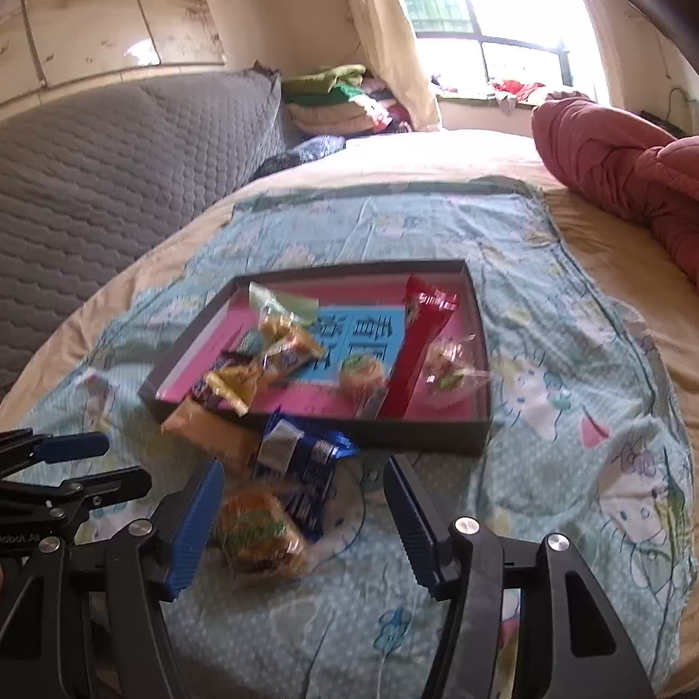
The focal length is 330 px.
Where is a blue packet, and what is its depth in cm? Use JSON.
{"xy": [299, 452], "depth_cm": 19.6}
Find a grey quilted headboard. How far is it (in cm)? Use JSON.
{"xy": [75, 227], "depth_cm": 57.3}
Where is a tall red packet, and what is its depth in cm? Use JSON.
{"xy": [430, 307], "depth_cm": 20.2}
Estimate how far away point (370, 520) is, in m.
0.188
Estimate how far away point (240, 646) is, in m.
0.143
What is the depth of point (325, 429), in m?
0.205
